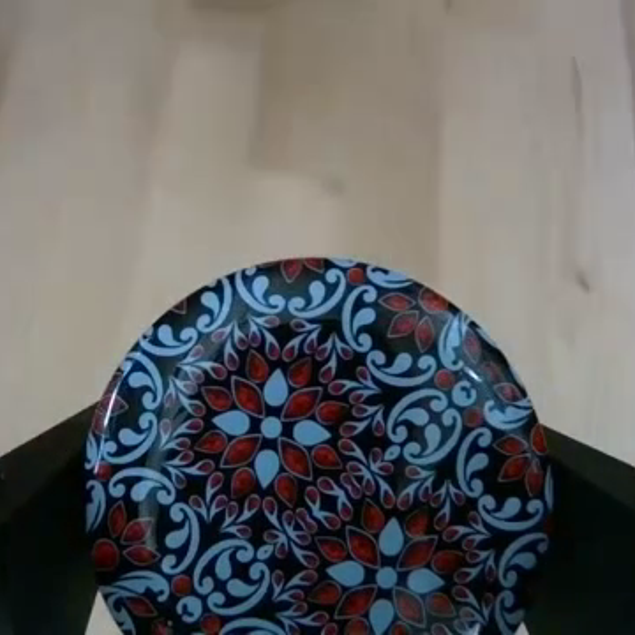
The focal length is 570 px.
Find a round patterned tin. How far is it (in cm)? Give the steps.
Pixel: (320, 482)
Opposite edges: (87, 446), (545, 446)
Span in the image = 545 - 87 = 458 px
Real span ≈ 5.8 cm
Distance = focal length · real span / span in the image = 570 · 5.8 / 458 = 7.2 cm
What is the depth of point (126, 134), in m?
0.300
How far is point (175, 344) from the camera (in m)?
0.073
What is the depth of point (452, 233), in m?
0.271
